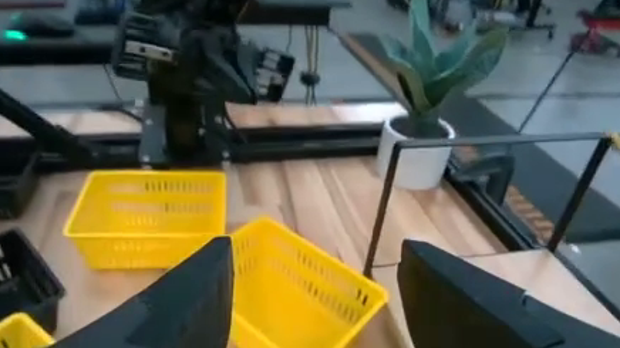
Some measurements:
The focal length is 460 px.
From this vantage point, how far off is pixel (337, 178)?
64.4 cm
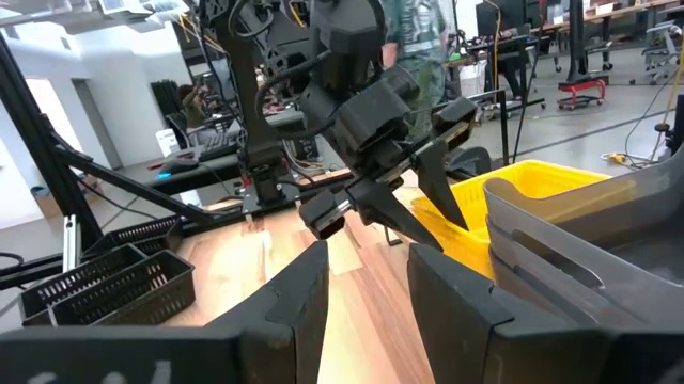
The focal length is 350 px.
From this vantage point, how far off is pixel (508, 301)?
6.7 cm
